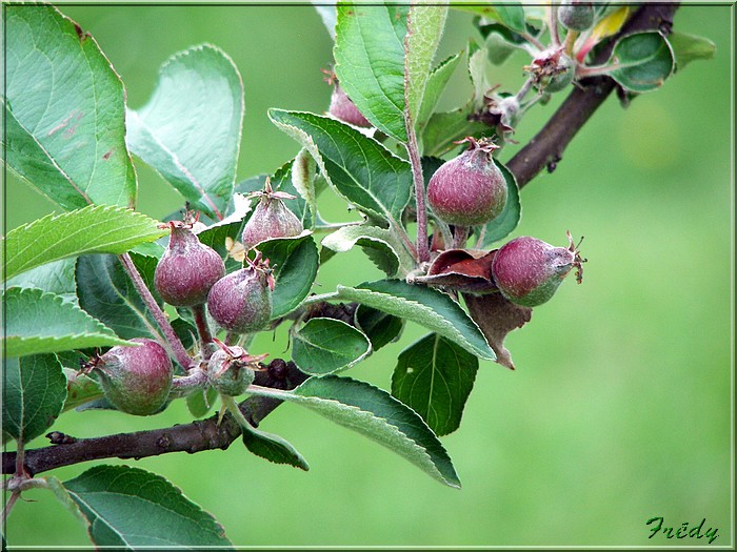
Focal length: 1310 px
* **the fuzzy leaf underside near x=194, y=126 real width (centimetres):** 3.1
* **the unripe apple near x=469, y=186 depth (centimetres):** 30.0
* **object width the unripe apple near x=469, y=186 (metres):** 0.017
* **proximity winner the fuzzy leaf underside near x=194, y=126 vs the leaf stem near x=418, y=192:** leaf stem
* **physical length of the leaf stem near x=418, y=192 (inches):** 1.4
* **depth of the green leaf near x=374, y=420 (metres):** 0.282
